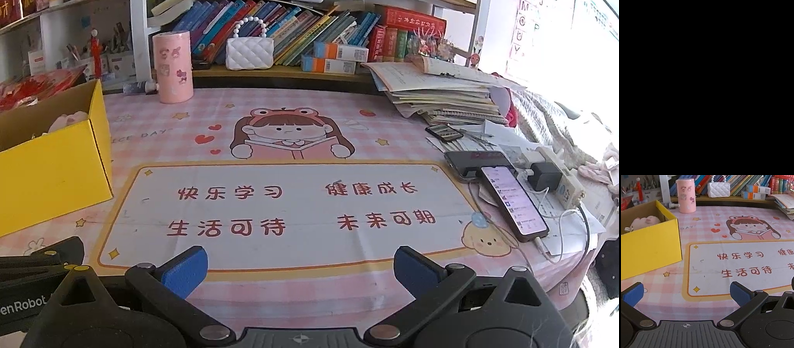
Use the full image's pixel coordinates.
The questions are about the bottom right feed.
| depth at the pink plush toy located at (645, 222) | 38.9 cm |
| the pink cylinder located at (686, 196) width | 8.6 cm |
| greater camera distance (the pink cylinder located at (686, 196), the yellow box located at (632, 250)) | the pink cylinder |
